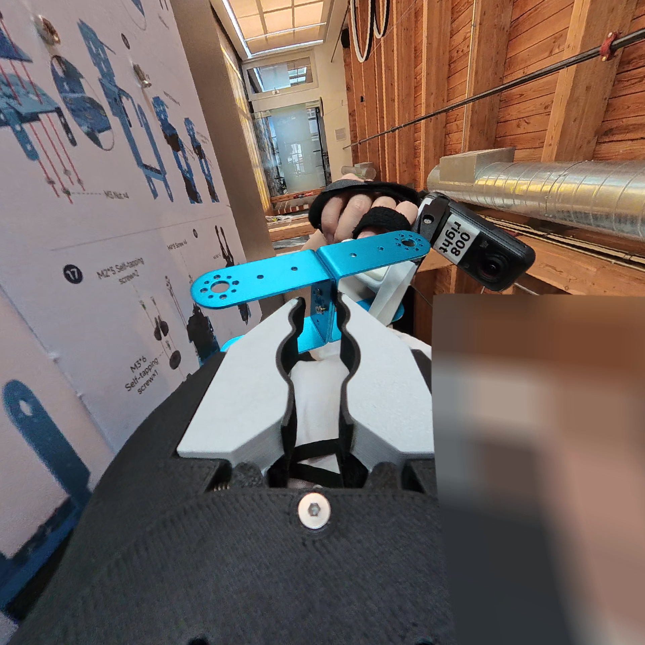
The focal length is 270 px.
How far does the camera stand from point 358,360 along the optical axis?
0.298 ft

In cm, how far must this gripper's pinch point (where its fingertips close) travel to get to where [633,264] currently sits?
225.1

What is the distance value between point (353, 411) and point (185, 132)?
0.20m

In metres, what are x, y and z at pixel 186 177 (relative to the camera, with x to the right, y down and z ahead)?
(-0.082, -0.087, 0.163)

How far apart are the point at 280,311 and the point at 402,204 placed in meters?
0.16

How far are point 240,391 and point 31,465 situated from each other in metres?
0.04

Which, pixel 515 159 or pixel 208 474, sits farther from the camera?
pixel 515 159

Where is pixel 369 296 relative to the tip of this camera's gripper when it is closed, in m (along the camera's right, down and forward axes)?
(0.037, -0.006, 0.060)

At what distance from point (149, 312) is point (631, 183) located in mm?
2025

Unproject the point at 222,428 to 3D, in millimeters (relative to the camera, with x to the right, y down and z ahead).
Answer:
(-26, 27, 69)

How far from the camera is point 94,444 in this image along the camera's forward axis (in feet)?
0.23

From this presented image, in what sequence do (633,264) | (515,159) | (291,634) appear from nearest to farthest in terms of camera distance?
(291,634), (633,264), (515,159)

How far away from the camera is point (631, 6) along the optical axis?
164.1 centimetres

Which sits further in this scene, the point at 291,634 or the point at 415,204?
the point at 415,204

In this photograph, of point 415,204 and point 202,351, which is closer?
point 202,351

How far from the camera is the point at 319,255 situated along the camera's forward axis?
0.14m

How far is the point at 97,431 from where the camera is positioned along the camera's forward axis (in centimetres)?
7.1

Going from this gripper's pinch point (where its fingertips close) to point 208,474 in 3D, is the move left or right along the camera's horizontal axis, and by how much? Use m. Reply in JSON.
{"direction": "left", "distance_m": 0.025}

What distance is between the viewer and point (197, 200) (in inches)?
6.78

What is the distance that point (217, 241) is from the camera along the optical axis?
0.645 ft

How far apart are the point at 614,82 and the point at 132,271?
3.11 metres

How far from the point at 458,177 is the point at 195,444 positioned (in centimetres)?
321.3

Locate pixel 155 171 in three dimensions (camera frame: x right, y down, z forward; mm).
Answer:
(-79, -72, 129)

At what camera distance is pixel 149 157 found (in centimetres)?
12.5

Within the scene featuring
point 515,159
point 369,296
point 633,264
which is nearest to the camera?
point 369,296

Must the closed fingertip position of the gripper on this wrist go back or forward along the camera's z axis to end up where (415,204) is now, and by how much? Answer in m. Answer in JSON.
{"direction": "forward", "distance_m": 0.085}

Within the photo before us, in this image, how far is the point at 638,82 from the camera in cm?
169.9
